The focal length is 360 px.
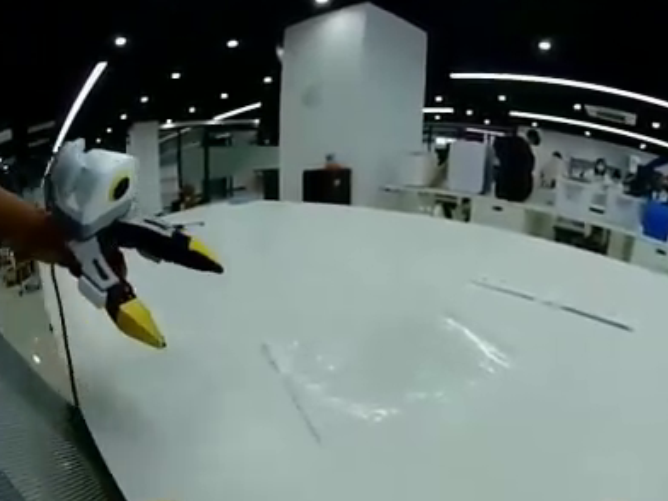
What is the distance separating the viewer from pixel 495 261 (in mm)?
612

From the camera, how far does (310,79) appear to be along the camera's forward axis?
2.283 metres

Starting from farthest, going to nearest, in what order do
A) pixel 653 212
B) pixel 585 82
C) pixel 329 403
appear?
pixel 585 82 → pixel 653 212 → pixel 329 403

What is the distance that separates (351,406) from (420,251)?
1.464 ft

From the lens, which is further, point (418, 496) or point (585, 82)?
point (585, 82)

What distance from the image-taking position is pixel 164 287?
0.549 metres

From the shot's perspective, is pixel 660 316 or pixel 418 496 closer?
pixel 418 496

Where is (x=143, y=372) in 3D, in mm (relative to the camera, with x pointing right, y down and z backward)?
(-197, 110, -316)

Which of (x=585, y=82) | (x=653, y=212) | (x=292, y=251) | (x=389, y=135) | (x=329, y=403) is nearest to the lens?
(x=329, y=403)

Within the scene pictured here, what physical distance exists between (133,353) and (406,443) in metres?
0.311

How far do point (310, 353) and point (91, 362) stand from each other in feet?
0.869

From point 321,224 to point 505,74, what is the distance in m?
3.937

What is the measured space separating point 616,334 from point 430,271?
0.300m

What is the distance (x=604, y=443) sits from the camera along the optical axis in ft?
0.609

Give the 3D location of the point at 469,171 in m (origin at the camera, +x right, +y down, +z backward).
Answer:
(0.867, -0.558, -2.243)

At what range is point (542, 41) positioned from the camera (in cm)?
285.4

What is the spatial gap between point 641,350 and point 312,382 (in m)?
0.387

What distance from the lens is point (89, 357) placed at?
347 millimetres

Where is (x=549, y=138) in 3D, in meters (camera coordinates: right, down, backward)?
(2.763, -1.671, -4.085)

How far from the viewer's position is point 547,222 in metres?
2.099

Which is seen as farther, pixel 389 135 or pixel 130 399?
pixel 389 135

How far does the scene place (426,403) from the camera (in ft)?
0.850

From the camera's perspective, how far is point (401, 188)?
256.4 cm
